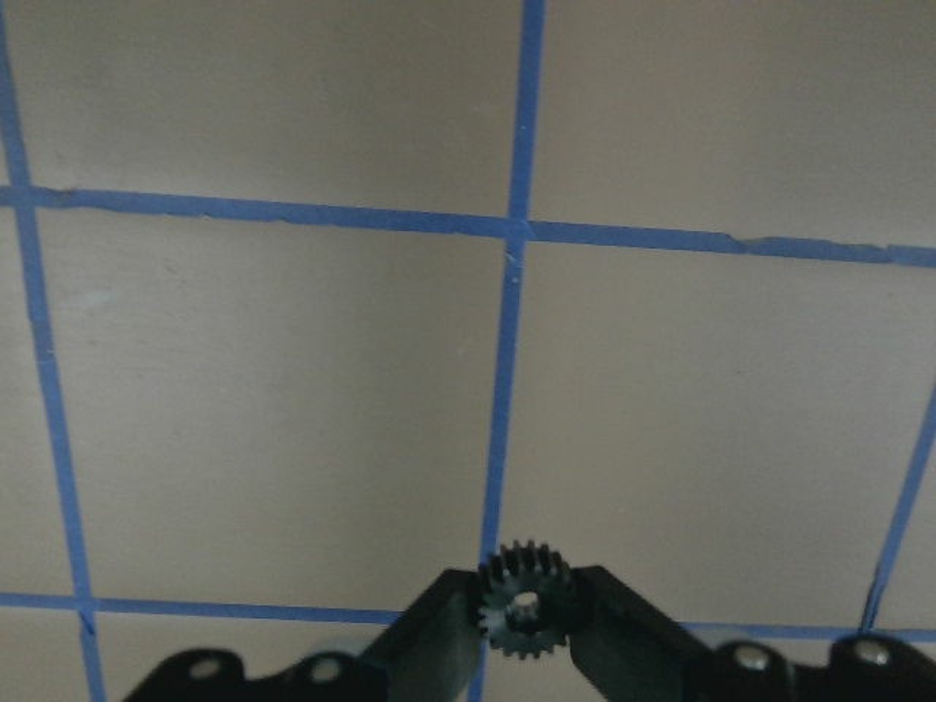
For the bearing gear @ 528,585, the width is 0.019m.
